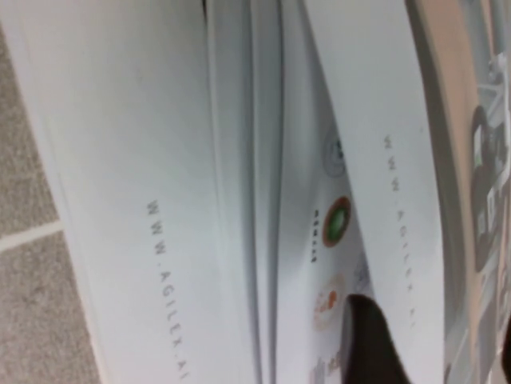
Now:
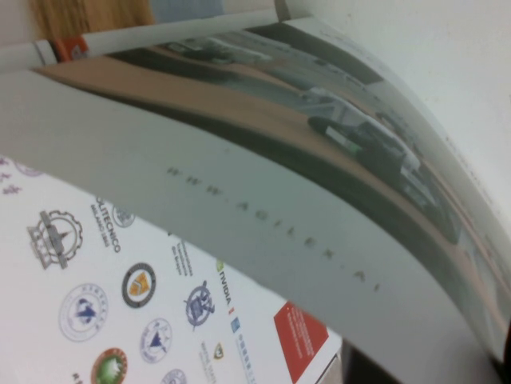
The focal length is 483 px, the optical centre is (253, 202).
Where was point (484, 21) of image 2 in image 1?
out of view
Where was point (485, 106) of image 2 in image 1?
out of view
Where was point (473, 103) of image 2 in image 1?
out of view
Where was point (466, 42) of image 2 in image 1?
out of view
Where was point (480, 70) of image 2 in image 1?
out of view
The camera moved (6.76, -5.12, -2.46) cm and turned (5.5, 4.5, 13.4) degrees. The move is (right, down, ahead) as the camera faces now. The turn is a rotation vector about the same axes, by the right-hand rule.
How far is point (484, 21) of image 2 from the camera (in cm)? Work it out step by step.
Match in image 1: out of view, so can't triangulate
Estimated depth ≈ 29.8 cm
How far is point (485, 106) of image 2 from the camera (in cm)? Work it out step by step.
Match in image 1: out of view, so can't triangulate
Estimated depth ≈ 31.6 cm
